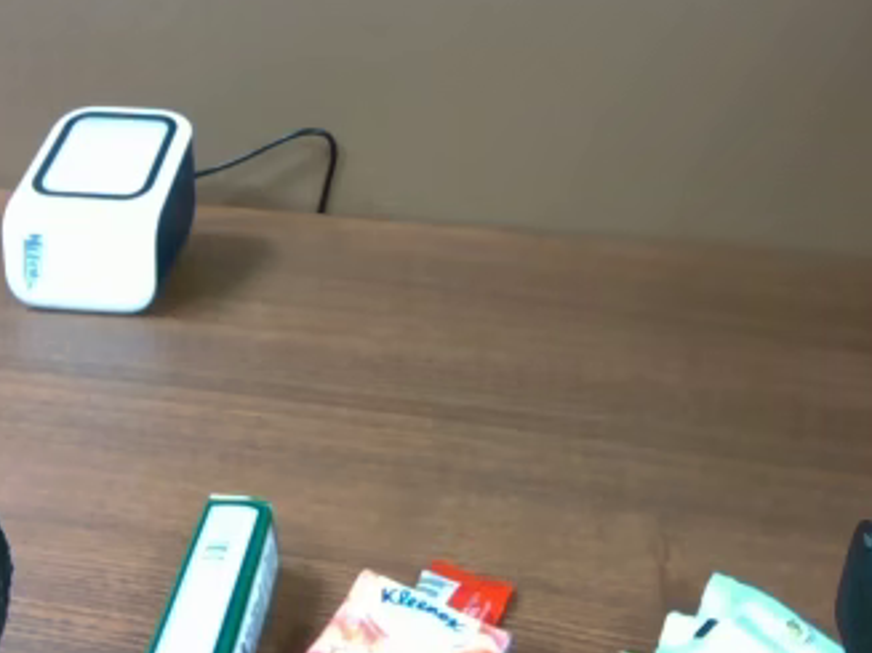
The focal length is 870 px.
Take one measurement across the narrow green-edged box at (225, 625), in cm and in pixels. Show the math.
Physical span ~ 3.1 cm
Opposite edges: (169, 603), (258, 638)
Span in pixels = sqrt((258 - 169)**2 + (638 - 603)**2) = 96 px
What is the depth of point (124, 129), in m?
0.537
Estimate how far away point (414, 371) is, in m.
0.461
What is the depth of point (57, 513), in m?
0.358
